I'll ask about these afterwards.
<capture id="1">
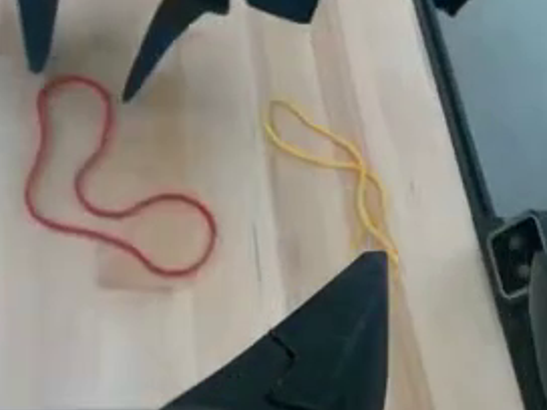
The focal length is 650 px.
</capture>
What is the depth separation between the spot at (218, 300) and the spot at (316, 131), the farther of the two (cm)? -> 6.7
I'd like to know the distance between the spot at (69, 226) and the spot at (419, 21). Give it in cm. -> 29.8
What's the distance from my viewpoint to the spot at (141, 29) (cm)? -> 38.4
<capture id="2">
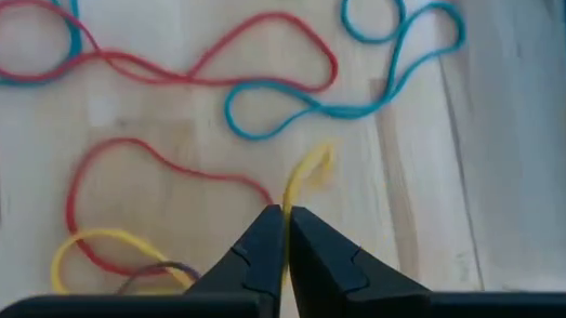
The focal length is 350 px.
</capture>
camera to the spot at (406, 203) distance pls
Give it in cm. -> 17.7
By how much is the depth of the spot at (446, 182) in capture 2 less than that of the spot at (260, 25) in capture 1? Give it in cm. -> 23.3
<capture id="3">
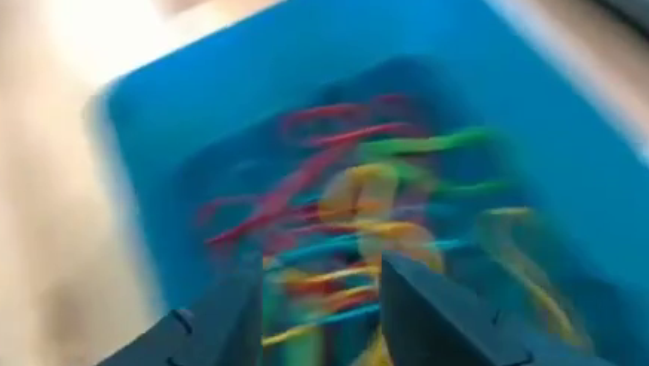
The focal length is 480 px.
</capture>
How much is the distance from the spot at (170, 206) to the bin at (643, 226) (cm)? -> 21.0
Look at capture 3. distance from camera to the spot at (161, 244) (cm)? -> 20.2
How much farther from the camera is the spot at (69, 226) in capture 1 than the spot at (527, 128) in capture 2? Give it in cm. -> 11.7
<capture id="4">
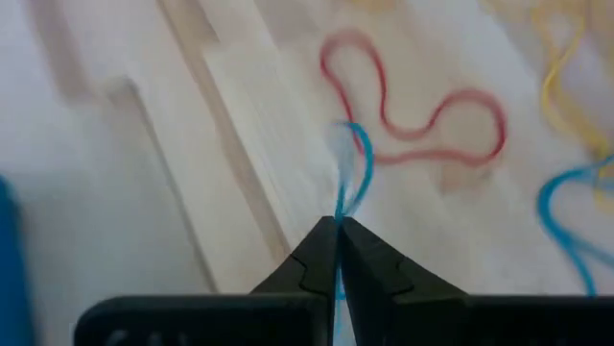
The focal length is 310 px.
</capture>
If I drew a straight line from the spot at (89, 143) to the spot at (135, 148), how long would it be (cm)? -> 2.7
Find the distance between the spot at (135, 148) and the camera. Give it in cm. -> 17.7
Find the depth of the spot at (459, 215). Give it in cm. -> 17.1
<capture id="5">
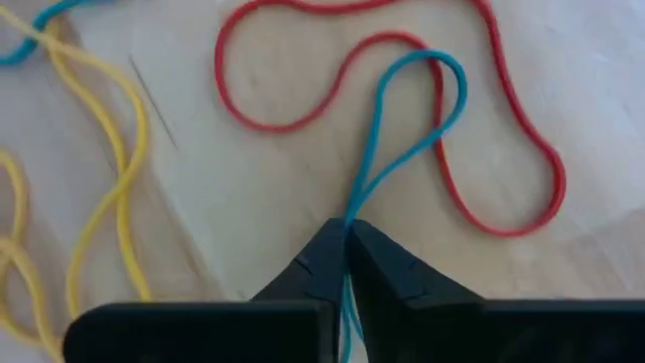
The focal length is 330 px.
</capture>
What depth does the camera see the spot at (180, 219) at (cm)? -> 10.6
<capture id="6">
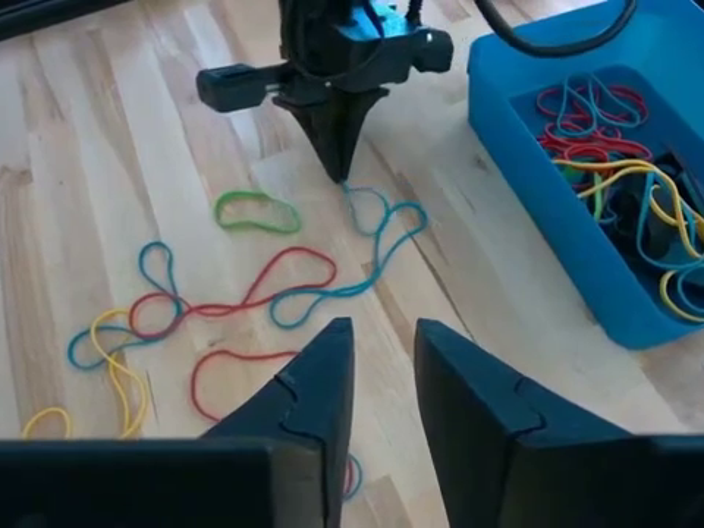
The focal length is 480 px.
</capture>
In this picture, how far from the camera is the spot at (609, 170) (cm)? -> 34.5
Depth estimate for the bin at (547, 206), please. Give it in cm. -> 32.7
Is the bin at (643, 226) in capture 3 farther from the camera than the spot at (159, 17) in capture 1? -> No
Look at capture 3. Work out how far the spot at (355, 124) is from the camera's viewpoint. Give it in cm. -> 27.1
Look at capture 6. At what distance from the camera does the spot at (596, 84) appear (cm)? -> 42.5
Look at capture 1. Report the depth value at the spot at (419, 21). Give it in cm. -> 48.3
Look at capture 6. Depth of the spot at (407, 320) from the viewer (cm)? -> 33.1
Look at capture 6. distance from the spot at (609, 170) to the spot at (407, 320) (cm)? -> 18.3
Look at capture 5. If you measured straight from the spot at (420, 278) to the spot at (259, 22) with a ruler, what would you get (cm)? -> 8.6
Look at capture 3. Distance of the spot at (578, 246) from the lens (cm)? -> 23.5
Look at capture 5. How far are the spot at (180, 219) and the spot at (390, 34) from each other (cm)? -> 8.7
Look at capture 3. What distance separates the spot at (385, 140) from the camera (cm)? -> 26.2
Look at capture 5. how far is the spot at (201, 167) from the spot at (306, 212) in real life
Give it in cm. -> 3.7
